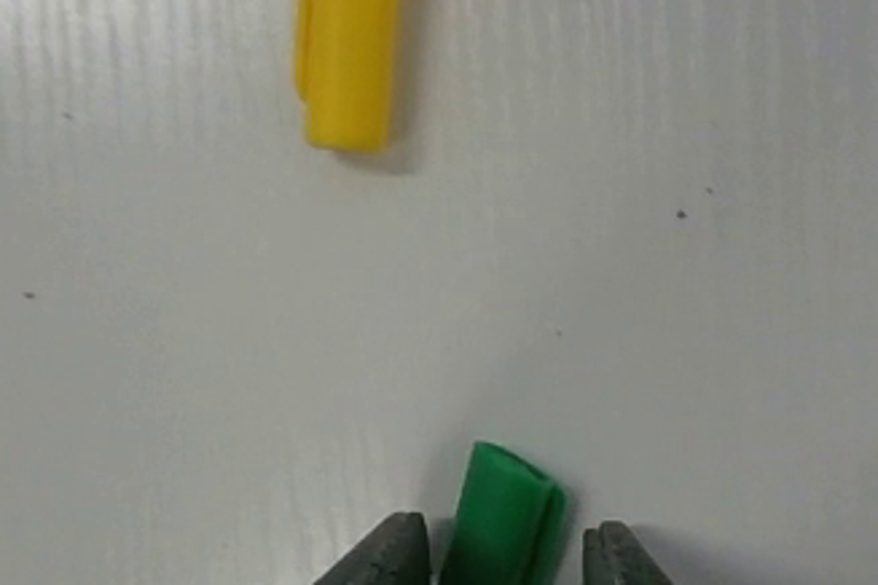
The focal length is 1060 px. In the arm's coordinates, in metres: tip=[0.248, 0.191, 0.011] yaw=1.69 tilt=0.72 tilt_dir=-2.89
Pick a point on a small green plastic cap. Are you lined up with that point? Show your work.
Small green plastic cap: at (511, 513)
Going straight down, the gripper lands at: (524, 532)
Gap right in the picture: about -0.001 m
Gap up in the picture: about 0.004 m
Picture right, in the arm's axes = (cos(yaw), sin(yaw)) = (cos(1.69), sin(1.69)) = (-0.119, 0.993)
Picture up, in the arm's axes = (-sin(yaw), cos(yaw)) = (-0.993, -0.119)
Move = gap right * picture right + gap up * picture up = -0.001 * (-0.119, 0.993) + 0.004 * (-0.993, -0.119) = (-0.004, -0.001) m
Goal = tip + move = (0.248, 0.191) + (-0.004, -0.001) = (0.244, 0.190) m
Length of the move = sqrt((-0.004)^2 + (-0.001)^2) = 0.004 m
Lined up (within 0.02 m)? 0.004 < 0.02, so yes
